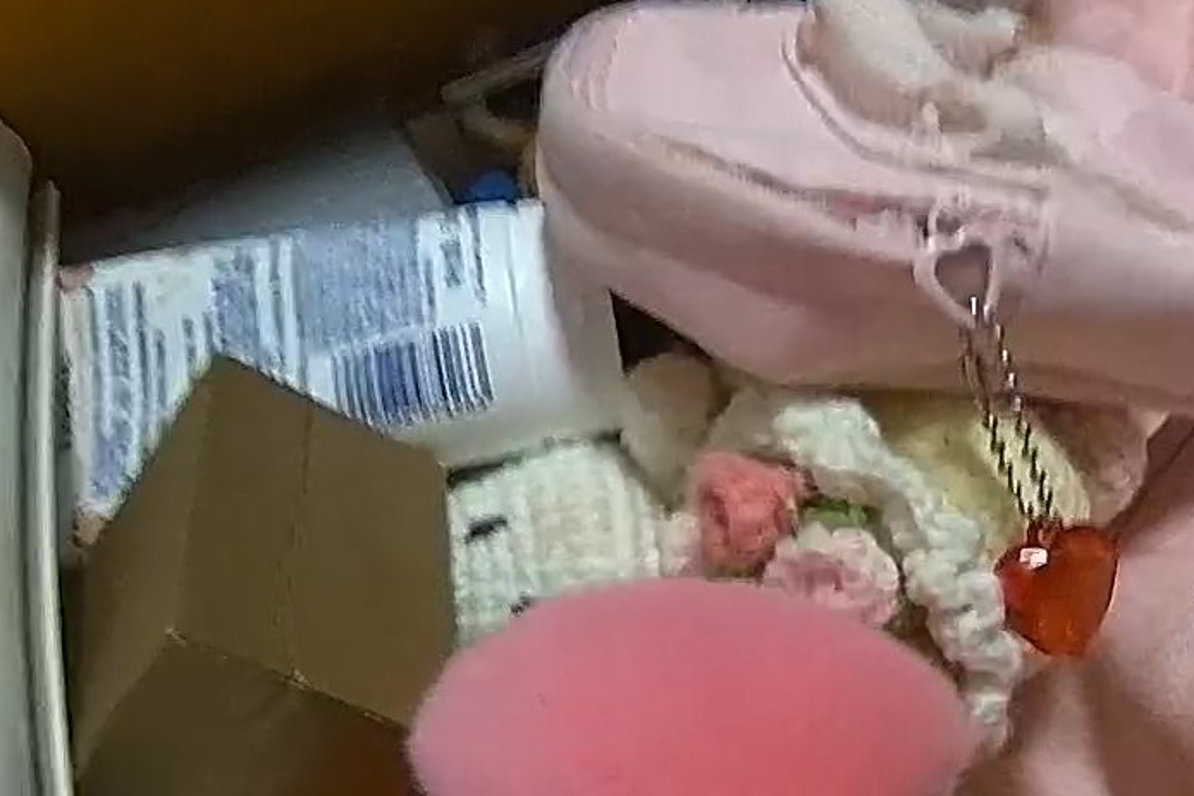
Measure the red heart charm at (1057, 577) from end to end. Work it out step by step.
Physical size ≈ 1.9 cm
Endpoints: (1057, 525), (1057, 657)
Size in the image = 657 - 525 = 132 px
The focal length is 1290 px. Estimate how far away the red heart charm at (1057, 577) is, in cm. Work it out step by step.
Depth = focal length * physical size / size in the image = 1290 * 1.9 / 132 = 18.6 cm
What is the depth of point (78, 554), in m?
0.196
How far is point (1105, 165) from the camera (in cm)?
18.7
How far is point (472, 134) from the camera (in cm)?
24.5
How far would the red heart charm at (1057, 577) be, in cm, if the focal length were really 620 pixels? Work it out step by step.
Depth = focal length * physical size / size in the image = 620 * 1.9 / 132 = 8.9 cm
